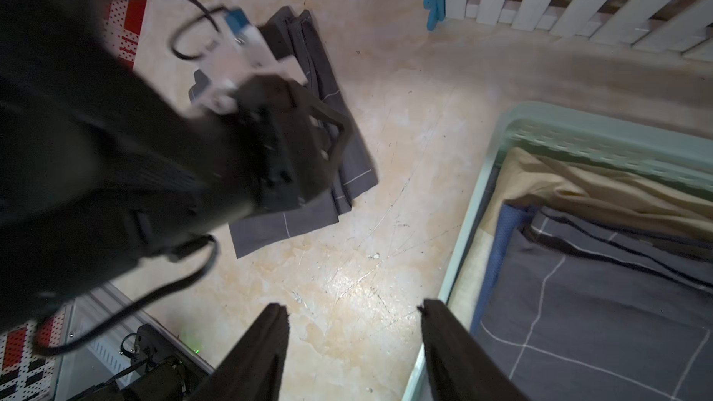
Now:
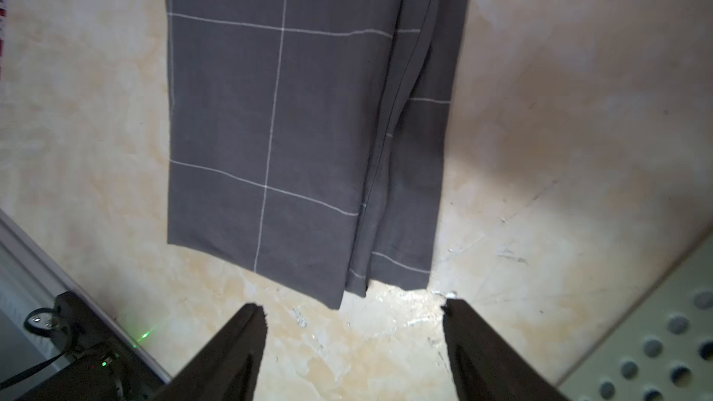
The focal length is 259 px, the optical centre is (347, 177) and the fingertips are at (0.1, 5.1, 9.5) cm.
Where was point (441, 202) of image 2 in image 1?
[359, 203]
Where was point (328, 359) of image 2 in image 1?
[317, 321]
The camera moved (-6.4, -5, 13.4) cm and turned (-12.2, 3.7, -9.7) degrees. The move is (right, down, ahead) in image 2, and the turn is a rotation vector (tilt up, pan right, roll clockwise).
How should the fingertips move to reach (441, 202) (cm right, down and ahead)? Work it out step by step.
Same point in image 1: (359, 203)
Lens distortion: small
Without the rotation = (359, 203) rotated by (12.2, -3.7, 9.7) degrees = (342, 148)
Shift in x = 342 − 441 = -99 px
Pixels from centre = 342 − 347 = -5 px
Depth = (focal length × move right − pixels from centre × move ahead) / shift = (259 × (-6.4) − (-5) × 13.4) / (-99) = (-1657.6 − (-67)) / (-99) = -1590.6 / (-99) = 16.1 cm
Right of the camera = (x − centre x) × depth / focal length = (441 − 347) × 16.1 / 259 = 5.8 cm
Down from the camera = (y − centre y) × depth / focal length = (202 − 177) × 16.1 / 259 = 1.6 cm
Offset = (right, down, depth) − fingertips = (5.8, 1.6, 16.1) − (0.1, 5.1, 9.5) = (5.7, -3.5, 6.6) cm
Between the fingers? no
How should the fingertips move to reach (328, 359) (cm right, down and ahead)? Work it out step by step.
Same point in image 1: (317, 321)
Lens distortion: small
Without the rotation = (317, 321) rotated by (12.2, -3.7, 9.7) degrees = (285, 249)
Shift in y = 249 − 359 = -110 px
Pixels from centre = 249 − 177 = 72 px
Depth = (focal length × move down − pixels from centre × move ahead) / shift = (259 × (-5) − 72 × 13.4) / (-110) = (-1295 − 964.8) / (-110) = -2259.8 / (-110) = 20.5 cm
Right of the camera ≈ -1.6 cm
Down from the camera ≈ 13.5 cm
Offset = (right, down, depth) − fingertips = (-1.6, 13.5, 20.5) − (0.1, 5.1, 9.5) = (-1.7, 8.4, 11.0) cm
Between the fingers? no
